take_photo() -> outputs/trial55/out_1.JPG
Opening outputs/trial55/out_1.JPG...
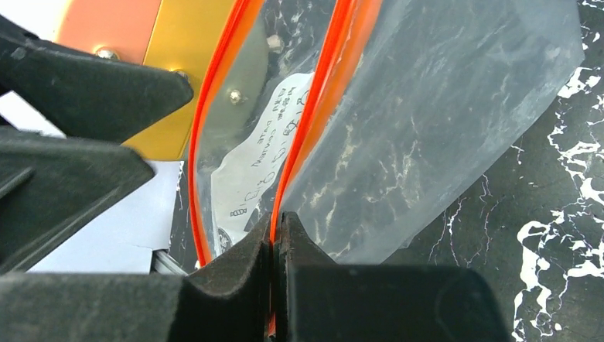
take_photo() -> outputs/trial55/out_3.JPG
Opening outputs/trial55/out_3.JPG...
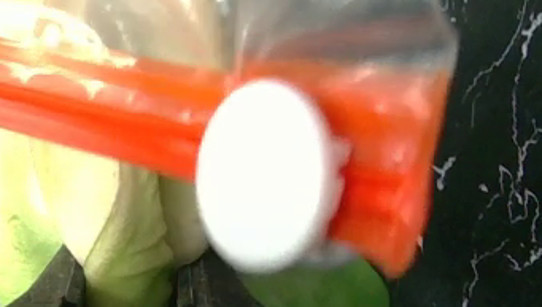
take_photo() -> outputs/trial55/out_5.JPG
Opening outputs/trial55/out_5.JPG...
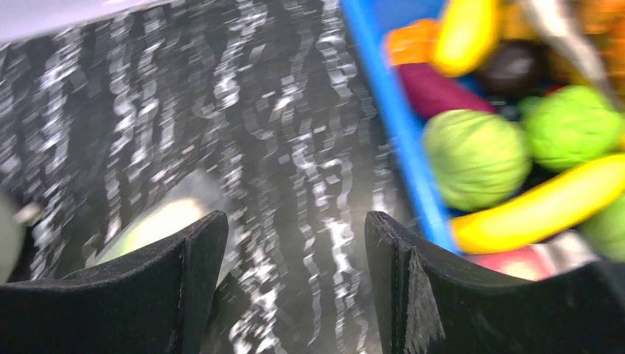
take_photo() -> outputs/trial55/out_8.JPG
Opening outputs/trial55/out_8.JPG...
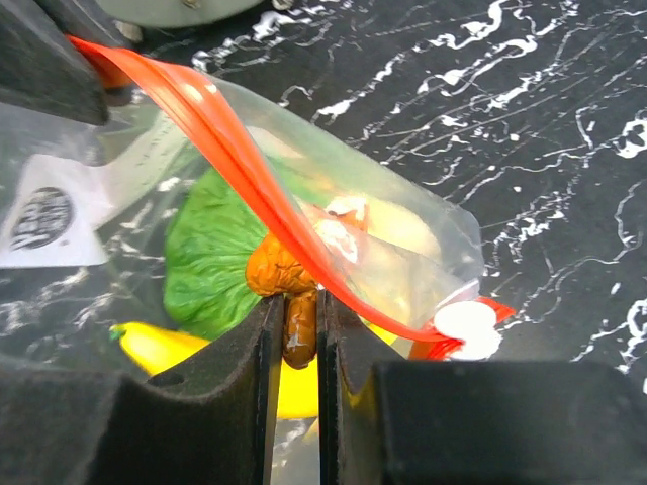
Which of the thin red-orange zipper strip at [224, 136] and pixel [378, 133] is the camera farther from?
pixel [378, 133]
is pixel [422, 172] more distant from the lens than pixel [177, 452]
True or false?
true
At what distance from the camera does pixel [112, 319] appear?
14 in
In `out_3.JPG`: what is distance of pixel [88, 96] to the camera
4 in
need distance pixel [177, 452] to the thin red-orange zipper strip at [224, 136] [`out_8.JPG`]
2 in
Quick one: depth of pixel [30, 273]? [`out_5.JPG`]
18 in
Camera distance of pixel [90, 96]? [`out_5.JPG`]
20 in
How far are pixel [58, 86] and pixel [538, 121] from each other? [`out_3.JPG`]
8 in
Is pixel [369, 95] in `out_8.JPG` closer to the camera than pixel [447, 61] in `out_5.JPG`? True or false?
false
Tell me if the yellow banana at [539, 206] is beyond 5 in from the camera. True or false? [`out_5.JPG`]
true
